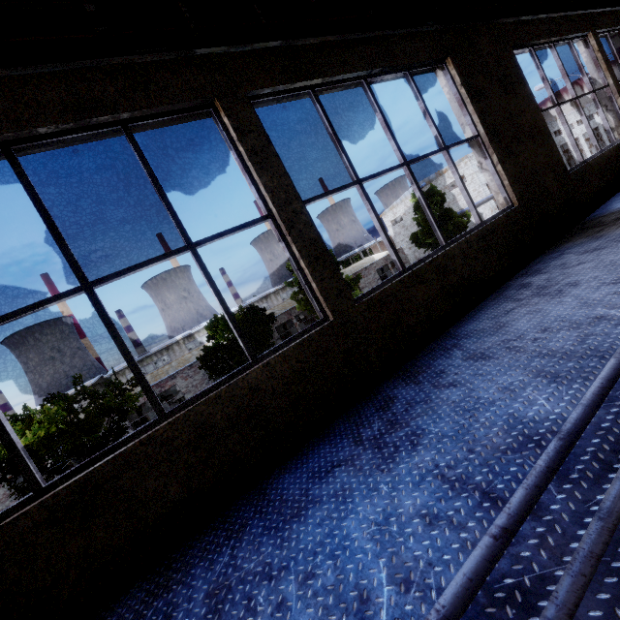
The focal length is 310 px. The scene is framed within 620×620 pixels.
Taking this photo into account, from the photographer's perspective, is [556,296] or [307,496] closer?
[307,496]

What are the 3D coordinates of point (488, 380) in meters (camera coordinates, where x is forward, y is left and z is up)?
(2.52, -1.45, -0.57)

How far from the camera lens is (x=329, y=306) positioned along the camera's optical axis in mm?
3410

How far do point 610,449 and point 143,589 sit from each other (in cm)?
305

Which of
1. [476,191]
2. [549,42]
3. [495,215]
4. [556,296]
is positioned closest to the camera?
[556,296]

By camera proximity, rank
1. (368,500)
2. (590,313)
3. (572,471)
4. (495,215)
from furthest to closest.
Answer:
1. (495,215)
2. (590,313)
3. (368,500)
4. (572,471)

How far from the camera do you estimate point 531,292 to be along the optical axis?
385 cm

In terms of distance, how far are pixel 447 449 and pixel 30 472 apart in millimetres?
2966

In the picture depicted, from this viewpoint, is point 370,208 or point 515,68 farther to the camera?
point 515,68

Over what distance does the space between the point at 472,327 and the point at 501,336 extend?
60cm

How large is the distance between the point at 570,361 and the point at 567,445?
6.05 ft

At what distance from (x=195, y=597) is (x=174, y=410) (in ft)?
4.23

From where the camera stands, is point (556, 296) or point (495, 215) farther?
point (495, 215)

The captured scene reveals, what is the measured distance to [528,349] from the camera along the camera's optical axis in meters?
2.65

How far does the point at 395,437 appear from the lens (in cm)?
243

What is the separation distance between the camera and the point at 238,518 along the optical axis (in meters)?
2.46

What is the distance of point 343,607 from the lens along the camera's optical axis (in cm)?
141

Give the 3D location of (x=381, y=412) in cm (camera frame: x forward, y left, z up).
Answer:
(292, -67, -96)

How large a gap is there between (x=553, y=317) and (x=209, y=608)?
3.54m

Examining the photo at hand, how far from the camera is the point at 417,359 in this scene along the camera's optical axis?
12.0 ft

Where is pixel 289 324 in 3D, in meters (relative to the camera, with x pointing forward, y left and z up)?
(35.78, 2.40, -1.62)

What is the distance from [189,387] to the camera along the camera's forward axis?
22.3 m

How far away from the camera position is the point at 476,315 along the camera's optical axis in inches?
160
